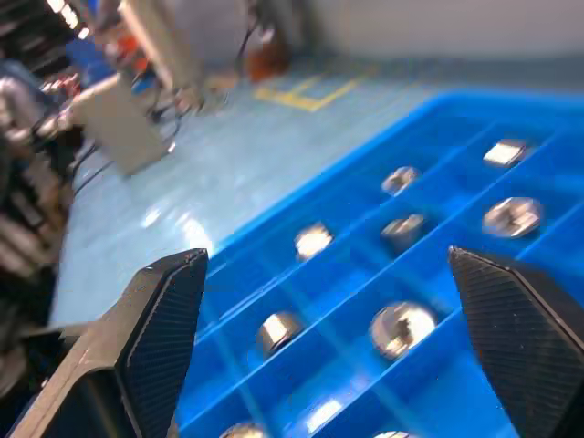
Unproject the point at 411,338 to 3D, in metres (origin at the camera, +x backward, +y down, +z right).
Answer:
(-0.191, 0.064, 0.066)

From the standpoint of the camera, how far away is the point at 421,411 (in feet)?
0.594

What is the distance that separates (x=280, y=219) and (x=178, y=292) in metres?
0.206

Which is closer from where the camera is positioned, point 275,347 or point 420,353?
point 420,353

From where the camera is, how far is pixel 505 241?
211 mm

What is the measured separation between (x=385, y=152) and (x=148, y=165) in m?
0.514

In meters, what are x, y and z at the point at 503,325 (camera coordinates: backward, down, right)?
(-0.079, 0.024, 0.048)

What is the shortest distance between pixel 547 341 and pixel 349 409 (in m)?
0.116

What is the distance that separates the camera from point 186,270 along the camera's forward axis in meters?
0.087

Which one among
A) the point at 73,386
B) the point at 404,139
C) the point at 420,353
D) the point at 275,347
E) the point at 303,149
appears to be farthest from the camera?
the point at 303,149

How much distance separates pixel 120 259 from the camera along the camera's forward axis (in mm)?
455

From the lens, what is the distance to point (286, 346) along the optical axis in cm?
20.3

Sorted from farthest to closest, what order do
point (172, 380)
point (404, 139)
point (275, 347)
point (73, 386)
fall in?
point (404, 139) → point (275, 347) → point (172, 380) → point (73, 386)

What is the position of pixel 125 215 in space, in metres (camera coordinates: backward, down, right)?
(-0.559, -0.005, -0.250)

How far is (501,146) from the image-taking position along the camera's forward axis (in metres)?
0.263

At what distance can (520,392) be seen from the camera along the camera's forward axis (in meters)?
0.074

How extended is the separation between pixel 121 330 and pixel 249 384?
0.151 metres

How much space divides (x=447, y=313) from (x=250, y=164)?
1.243 ft

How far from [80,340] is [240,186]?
422 millimetres

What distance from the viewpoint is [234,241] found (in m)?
0.275

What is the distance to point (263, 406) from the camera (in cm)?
20.7

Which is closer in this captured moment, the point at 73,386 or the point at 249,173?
the point at 73,386

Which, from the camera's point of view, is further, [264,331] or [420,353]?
[264,331]
